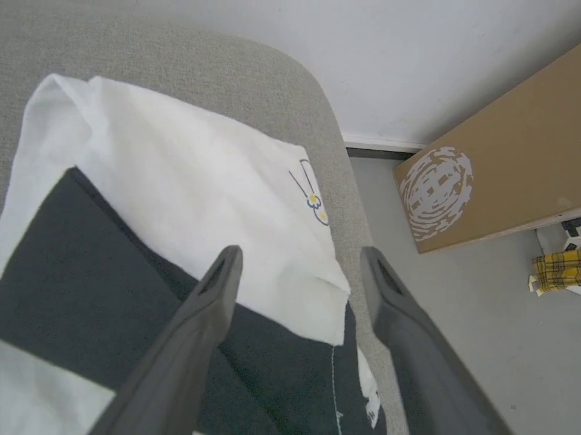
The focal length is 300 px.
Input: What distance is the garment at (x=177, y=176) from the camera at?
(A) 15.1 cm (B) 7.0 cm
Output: A
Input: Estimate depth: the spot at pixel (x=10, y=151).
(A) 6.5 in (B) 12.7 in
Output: A
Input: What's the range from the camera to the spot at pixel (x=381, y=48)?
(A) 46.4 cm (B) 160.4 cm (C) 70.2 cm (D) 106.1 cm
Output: A
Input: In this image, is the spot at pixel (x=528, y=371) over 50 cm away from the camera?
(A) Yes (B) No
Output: A
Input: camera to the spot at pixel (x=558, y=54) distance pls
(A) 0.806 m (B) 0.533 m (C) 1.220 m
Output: B
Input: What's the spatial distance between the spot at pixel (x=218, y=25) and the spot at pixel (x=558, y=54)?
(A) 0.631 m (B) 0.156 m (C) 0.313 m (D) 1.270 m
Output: A
